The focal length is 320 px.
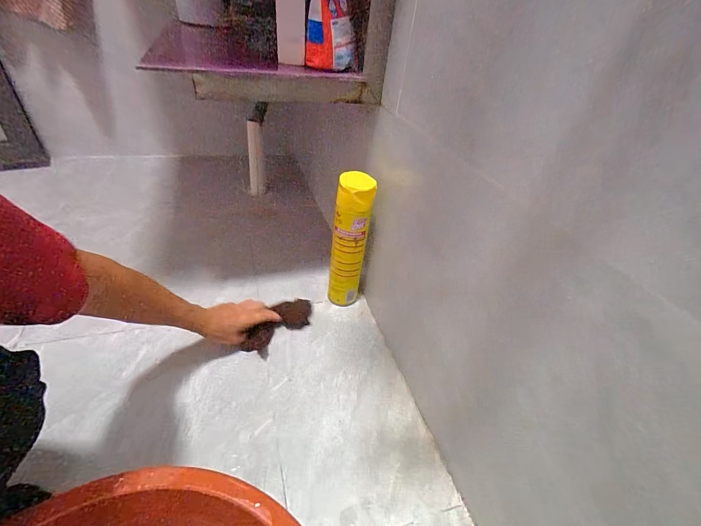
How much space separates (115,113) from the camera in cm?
104.6

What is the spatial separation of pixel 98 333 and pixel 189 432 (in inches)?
10.42

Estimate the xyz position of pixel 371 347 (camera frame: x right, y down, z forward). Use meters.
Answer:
(0.039, 0.161, 0.617)

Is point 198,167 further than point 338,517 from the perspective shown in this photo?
Yes

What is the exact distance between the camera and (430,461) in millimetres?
473

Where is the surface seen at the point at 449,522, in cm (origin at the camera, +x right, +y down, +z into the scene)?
(12.8, 33.5, 41.8)

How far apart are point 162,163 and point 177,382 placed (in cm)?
89.8

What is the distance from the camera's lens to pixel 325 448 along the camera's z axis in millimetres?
469

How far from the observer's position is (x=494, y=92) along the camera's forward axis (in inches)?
16.41

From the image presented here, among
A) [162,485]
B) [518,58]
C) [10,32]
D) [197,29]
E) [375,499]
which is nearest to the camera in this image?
[162,485]

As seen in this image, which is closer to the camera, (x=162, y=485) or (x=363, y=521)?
(x=162, y=485)

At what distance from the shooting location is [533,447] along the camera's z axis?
45.8cm

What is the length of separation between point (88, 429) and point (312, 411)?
1.024 feet

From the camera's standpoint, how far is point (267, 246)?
1191 millimetres

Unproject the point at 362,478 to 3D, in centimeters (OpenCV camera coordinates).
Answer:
(1.6, 29.8, 44.6)

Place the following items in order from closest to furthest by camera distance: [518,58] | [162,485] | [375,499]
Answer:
[162,485], [518,58], [375,499]

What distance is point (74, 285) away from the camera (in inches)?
10.80

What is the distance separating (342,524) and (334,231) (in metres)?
0.426

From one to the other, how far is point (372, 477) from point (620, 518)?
289 mm

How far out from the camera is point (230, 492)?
0.314m

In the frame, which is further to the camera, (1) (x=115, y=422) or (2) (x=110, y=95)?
(2) (x=110, y=95)

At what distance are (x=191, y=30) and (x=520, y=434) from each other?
1.075m

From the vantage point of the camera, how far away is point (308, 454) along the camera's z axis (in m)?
0.460
